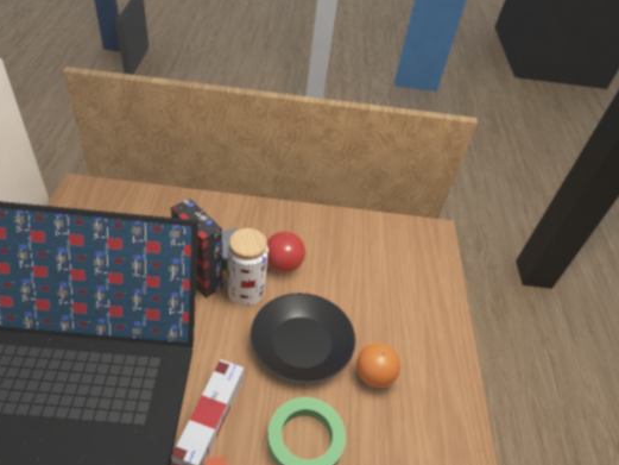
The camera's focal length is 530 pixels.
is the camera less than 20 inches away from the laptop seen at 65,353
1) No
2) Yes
1
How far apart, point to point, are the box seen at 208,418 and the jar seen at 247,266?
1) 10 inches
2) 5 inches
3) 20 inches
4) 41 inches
1
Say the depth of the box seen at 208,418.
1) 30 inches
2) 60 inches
1
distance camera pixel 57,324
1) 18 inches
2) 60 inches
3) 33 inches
3
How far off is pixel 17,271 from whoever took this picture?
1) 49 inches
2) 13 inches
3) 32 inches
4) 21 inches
3
